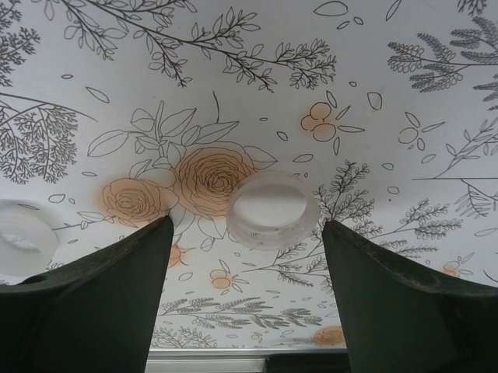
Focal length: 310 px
Prompt: Can you see if the white bottle cap at [28, 241] is left of the fingertips?
A: Yes
B: No
Response: A

Prompt: What's the range from the camera to the white bottle cap at [28, 241]?
A: 10.6 cm
B: 31.3 cm
C: 15.2 cm
D: 21.8 cm
Response: C

